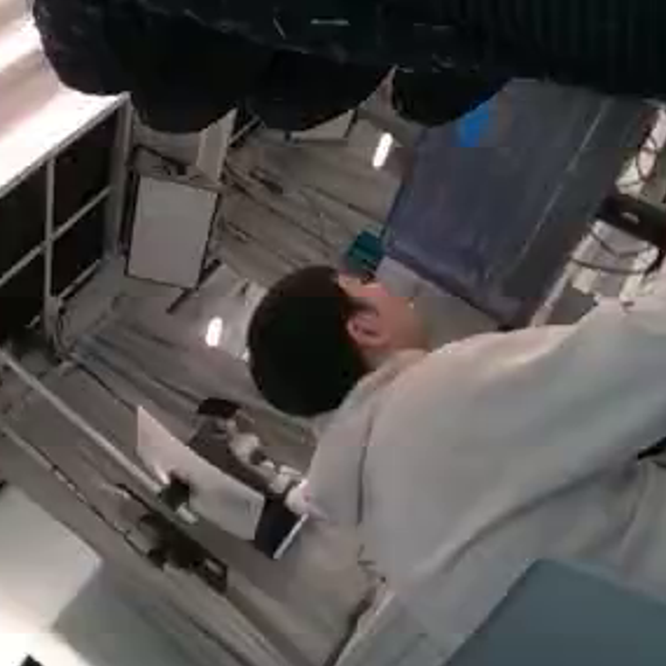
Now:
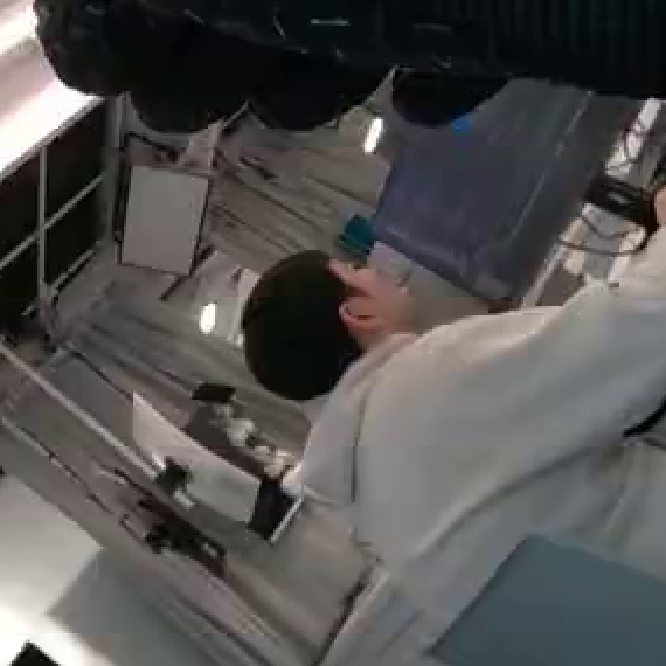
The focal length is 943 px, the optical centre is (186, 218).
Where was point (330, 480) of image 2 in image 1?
[336, 497]
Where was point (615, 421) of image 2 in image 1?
[629, 443]
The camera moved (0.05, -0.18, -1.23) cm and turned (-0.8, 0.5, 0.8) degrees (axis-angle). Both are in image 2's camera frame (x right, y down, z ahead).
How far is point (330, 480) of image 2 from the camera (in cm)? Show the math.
Match in image 1: (336, 497)
Lens distortion: small
Corrected for the turn = (336, 497) rotated by (0.8, -0.5, -0.8) degrees = (331, 480)
Disparity in x = 331 - 330 = 1 px, too small to triangulate
Depth ≈ 113.6 cm
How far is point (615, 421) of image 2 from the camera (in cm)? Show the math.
Match in image 1: (629, 443)
Lens distortion: small
Corrected for the turn = (629, 443) rotated by (0.8, -0.5, -0.8) degrees = (621, 422)
Disparity in x = 621 - 615 = 6 px, too small to triangulate
Depth ≈ 96.1 cm
